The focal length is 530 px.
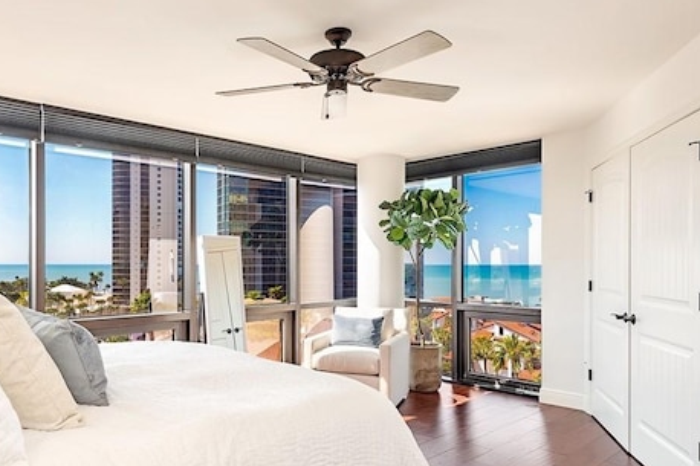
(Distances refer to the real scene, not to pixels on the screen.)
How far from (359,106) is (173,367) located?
2.45 metres

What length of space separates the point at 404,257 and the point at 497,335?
1.24 m

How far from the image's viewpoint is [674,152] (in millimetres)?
3150

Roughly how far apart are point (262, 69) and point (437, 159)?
10.3 feet

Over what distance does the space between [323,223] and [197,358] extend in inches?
143

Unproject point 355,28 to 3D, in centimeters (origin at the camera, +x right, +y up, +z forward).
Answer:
(2, 98, 264)

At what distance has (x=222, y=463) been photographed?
132 cm

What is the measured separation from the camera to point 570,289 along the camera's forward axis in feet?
15.6

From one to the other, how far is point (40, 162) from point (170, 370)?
7.78ft

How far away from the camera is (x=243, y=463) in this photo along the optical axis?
4.47 feet

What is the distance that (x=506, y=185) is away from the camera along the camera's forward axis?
5599 mm

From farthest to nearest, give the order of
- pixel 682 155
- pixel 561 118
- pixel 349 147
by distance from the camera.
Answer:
pixel 349 147
pixel 561 118
pixel 682 155

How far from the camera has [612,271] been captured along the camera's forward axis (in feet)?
13.2

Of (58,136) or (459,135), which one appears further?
(459,135)

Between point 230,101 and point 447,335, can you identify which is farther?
point 447,335

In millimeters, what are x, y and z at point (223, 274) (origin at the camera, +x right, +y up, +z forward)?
(-1129, -369, 4627)

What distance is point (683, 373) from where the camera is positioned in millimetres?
2938

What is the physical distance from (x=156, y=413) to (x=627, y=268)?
3297mm

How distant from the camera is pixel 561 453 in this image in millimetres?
3568

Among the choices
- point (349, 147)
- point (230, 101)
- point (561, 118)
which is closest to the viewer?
point (230, 101)

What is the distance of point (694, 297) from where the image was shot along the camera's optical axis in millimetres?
2861

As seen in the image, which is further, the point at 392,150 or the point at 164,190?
the point at 392,150

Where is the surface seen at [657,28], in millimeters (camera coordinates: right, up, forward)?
(1472, 980, 2797)
